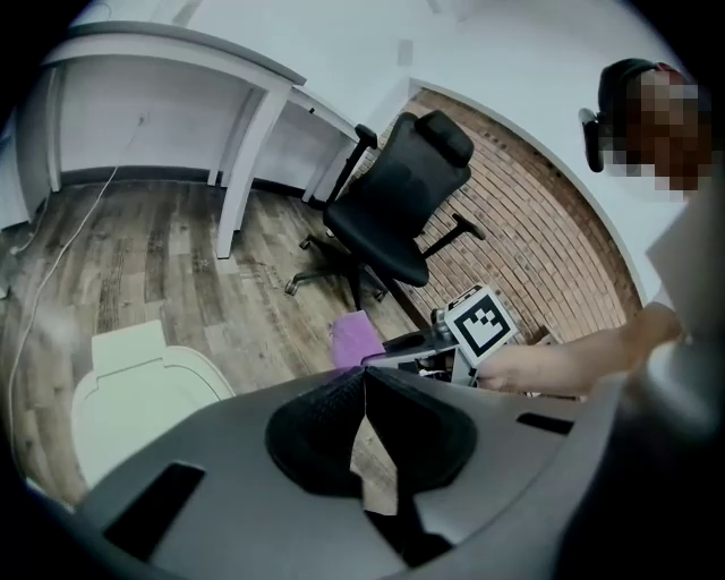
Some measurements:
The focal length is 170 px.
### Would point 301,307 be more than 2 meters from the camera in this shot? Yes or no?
No.

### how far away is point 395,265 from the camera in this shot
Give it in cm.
62.2 centimeters.

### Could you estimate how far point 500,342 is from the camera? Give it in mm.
150 millimeters.

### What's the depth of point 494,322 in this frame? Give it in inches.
6.1 inches.

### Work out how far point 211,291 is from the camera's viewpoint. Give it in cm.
53.2 centimeters.

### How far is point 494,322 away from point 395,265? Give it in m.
0.479 meters.

